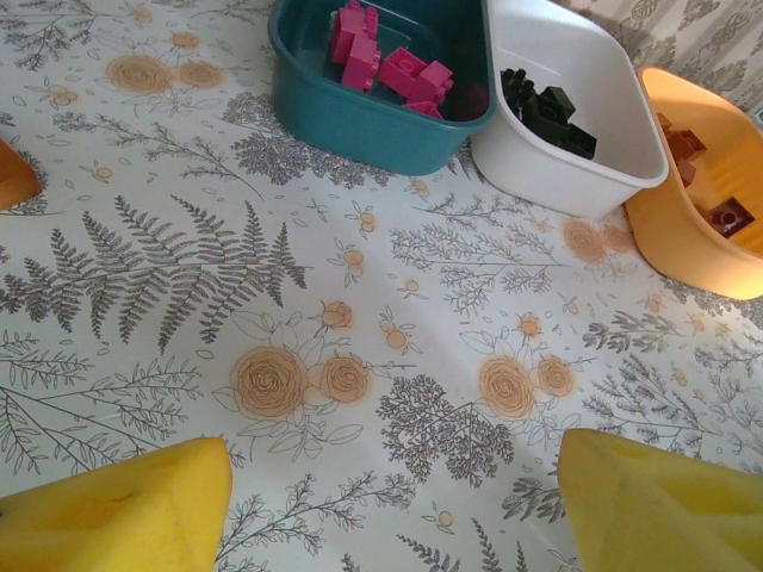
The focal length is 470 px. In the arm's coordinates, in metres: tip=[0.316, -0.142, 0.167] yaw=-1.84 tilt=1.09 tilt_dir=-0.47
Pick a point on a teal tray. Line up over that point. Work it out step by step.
Teal tray: pixel (366, 128)
Spot straight below the gripper: (276, 538)
Gap right in the image ≈ 0.022 m
Gap up in the image ≈ 0.237 m
Image right, in the arm's axes = (cos(yaw), sin(yaw)) = (cos(-1.84), sin(-1.84)) = (-0.266, -0.964)
Image up, in the arm's axes = (-sin(yaw), cos(yaw)) = (0.964, -0.266)
Move = gap right × image right + gap up × image up = 0.022 × (-0.266, -0.964) + 0.237 × (0.964, -0.266) = (0.223, -0.084) m
New position = tip + move = (0.316, -0.142) + (0.223, -0.084) = (0.539, -0.226) m
Length of the move = √(0.223² + (-0.084)²) = 0.238 m
Already lined up (within 0.02 m)? 0.238 ≥ 0.02, so no
